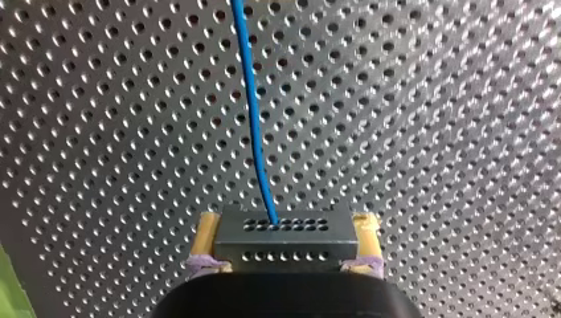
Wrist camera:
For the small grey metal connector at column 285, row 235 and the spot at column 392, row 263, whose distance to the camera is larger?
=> spot at column 392, row 263
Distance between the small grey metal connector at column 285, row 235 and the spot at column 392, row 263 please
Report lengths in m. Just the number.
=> 0.302
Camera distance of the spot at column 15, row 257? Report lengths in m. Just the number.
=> 0.378
